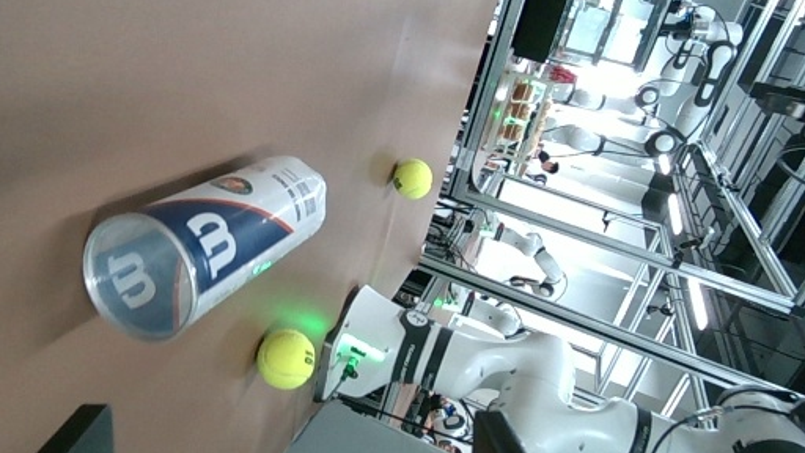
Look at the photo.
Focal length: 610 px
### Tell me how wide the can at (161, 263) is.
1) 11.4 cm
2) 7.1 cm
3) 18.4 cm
2

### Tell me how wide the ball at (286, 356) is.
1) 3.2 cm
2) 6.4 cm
2

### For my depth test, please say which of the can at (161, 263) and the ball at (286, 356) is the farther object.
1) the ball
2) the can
1

